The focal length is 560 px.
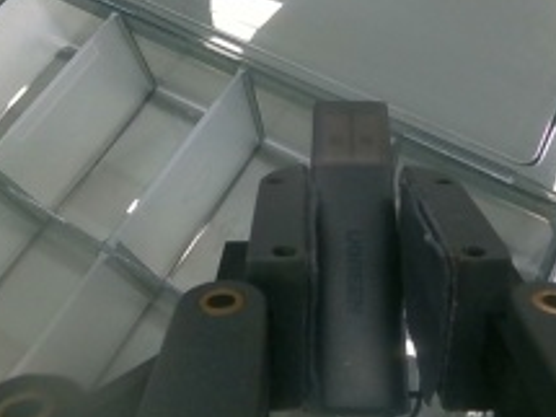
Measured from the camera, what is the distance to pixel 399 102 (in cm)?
19.8

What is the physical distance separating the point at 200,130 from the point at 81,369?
0.240 feet

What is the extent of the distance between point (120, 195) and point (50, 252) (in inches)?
1.14

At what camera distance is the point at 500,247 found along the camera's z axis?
0.07 metres

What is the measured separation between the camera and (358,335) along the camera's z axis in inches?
3.39

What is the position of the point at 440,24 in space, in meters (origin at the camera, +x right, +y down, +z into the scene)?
(0.063, -0.071, 0.210)

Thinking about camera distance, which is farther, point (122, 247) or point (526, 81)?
point (526, 81)

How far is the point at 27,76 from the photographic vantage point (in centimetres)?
21.9

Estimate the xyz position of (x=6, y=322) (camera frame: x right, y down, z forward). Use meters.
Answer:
(-0.086, 0.036, 0.184)

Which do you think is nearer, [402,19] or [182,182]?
[182,182]

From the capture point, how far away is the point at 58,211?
197 mm

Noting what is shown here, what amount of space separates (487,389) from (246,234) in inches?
4.65

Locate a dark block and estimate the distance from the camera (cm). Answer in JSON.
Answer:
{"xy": [352, 257], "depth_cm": 9.2}

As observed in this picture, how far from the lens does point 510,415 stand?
67 millimetres

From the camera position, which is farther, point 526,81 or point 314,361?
point 526,81

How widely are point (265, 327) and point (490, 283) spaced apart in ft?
0.10

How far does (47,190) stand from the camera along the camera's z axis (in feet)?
0.62

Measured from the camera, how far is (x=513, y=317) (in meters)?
0.07
